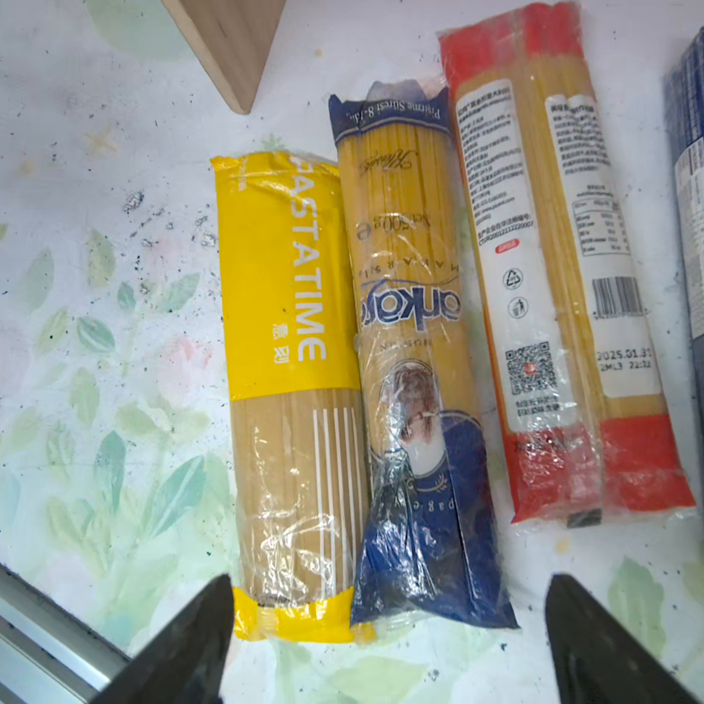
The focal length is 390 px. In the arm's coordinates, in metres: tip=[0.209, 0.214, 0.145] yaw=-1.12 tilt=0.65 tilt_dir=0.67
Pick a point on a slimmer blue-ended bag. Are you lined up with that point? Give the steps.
Slimmer blue-ended bag: pixel (427, 563)
Spot straight below the gripper: (420, 517)
Offset right in the image ≈ 0.004 m
Offset up in the image ≈ -0.020 m
Image right, in the arm's axes = (cos(yaw), sin(yaw)) = (cos(-1.12), sin(-1.12)) = (0.436, -0.900)
Image up, in the arm's axes = (-sin(yaw), cos(yaw)) = (0.900, 0.436)
Move = offset right × image right + offset up × image up = 0.004 × (0.436, -0.900) + (-0.020) × (0.900, 0.436) = (-0.016, -0.012) m
New position = tip + move = (0.209, 0.214) + (-0.016, -0.012) = (0.193, 0.202) m
Length of the move = √((-0.016)² + (-0.012)²) = 0.02000 m
Lined up (within 0.02 m)? 0.02000 ≥ 0.02, so no
